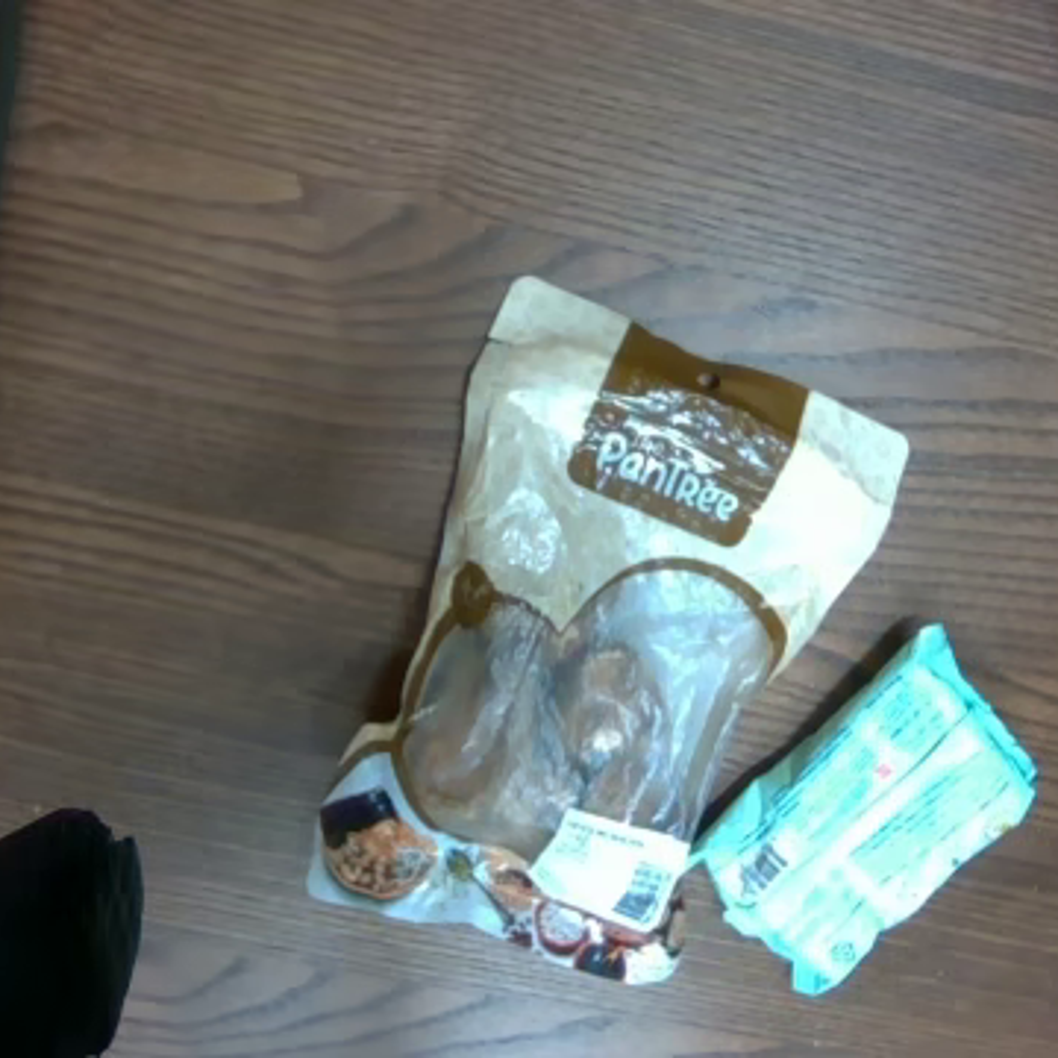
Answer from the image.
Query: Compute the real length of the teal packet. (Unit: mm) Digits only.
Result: 122
